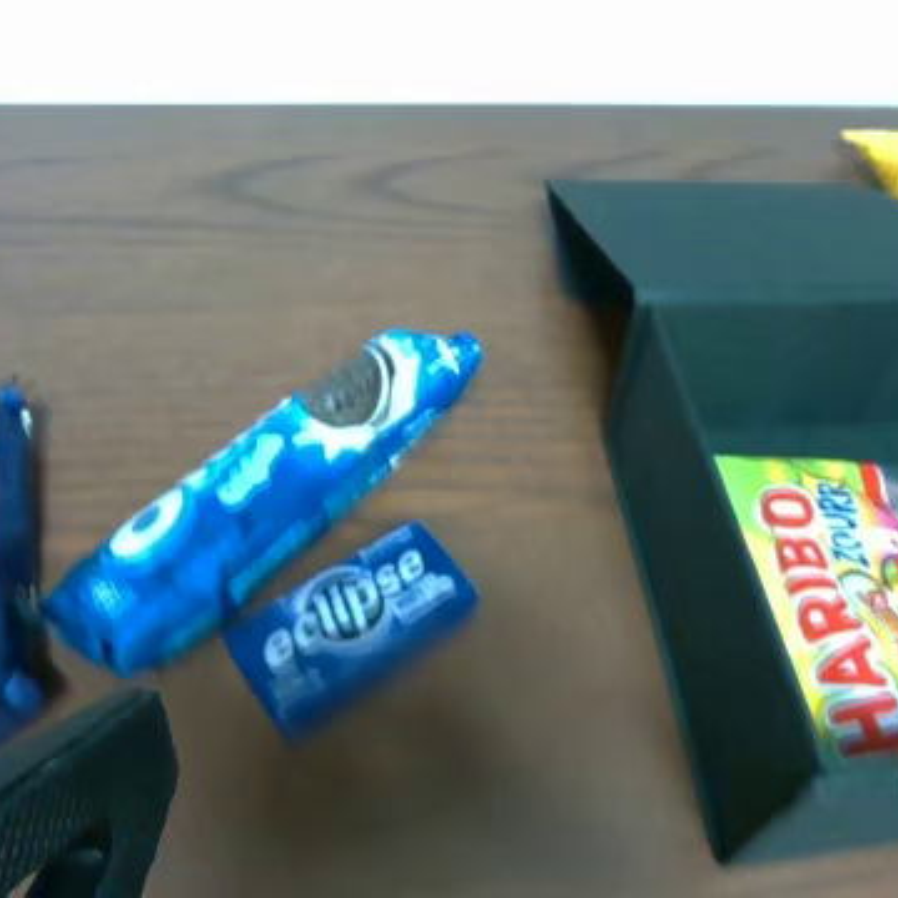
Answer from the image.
<question>Any idea how wide the thin blue packet near [178, 569] is?
A: 0.046 meters
B: 0.067 meters
C: 0.021 meters
D: 0.031 meters</question>
<answer>A</answer>
<question>length the thin blue packet near [178, 569] please
A: 0.184 meters
B: 0.295 meters</question>
<answer>A</answer>
